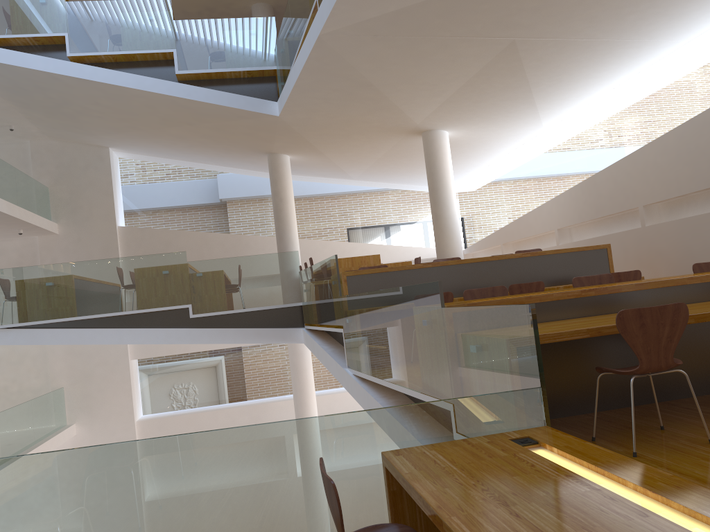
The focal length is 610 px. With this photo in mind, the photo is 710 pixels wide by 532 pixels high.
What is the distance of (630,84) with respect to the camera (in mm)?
7855

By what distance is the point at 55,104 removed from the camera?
10307 mm

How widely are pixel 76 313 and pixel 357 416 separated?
277 inches

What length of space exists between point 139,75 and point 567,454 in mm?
8770

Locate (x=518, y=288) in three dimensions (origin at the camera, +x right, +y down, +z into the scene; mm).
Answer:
(1641, 226, 6180)

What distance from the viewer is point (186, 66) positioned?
9.06 m

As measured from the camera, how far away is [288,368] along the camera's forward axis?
44.6ft

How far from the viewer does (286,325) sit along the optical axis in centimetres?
927

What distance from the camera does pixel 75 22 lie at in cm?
885

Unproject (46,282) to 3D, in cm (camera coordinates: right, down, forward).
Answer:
(-427, 24, 851)

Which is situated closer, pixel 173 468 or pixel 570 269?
pixel 173 468

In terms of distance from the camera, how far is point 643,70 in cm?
741

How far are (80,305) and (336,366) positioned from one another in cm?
401

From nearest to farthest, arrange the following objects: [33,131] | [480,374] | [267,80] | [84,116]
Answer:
[480,374], [267,80], [84,116], [33,131]

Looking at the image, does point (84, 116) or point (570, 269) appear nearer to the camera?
point (570, 269)

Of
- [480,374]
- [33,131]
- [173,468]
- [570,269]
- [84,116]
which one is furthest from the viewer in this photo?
[33,131]

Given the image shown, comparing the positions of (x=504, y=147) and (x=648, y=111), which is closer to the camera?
(x=648, y=111)

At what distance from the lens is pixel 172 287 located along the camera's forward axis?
8782mm

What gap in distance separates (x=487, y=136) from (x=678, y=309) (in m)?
7.65

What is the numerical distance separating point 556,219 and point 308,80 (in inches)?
185

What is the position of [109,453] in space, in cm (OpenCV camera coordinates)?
(-103, 79, 258)

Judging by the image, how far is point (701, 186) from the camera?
21.9ft

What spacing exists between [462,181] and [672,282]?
9.87 metres
